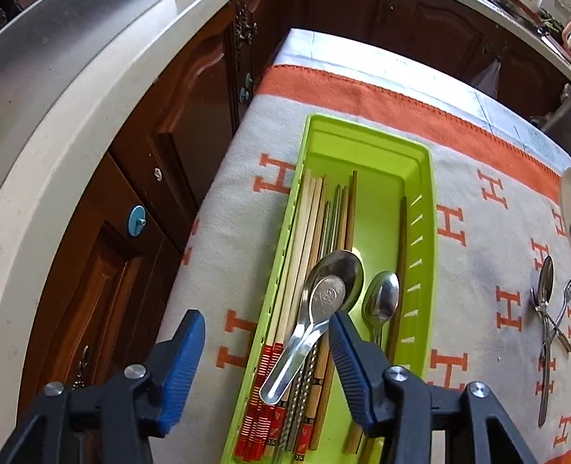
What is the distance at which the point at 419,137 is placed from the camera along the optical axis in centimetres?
30.6

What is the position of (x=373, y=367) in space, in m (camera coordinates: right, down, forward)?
(0.028, 0.042, 0.080)

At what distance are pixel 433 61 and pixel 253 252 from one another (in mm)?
971

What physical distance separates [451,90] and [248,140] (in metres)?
0.357

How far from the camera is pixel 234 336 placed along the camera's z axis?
20.2 cm

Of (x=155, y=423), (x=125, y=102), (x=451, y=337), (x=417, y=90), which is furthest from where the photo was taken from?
(x=417, y=90)

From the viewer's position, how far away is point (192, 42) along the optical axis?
0.300 meters

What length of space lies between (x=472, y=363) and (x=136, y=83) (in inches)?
15.32

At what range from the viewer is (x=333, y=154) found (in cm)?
27.1

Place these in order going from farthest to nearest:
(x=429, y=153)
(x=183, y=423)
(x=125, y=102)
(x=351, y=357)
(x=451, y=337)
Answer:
(x=429, y=153), (x=451, y=337), (x=125, y=102), (x=183, y=423), (x=351, y=357)

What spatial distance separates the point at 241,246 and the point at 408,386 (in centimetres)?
18.0

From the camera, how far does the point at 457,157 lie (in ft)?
0.989

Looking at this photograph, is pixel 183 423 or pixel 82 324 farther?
pixel 82 324

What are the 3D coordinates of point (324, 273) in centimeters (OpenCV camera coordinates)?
(2.8, 2.9, 20.6)

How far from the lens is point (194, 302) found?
20.8cm

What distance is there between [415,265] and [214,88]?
1.386 feet

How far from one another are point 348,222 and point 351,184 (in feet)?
0.135

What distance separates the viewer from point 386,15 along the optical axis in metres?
0.669

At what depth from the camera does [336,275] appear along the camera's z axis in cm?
20.3

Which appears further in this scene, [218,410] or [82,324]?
[82,324]

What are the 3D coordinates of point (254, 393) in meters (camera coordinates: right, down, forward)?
(-0.020, 0.114, 0.179)

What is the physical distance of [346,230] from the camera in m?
0.241

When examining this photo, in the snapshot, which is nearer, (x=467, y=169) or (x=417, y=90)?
(x=467, y=169)
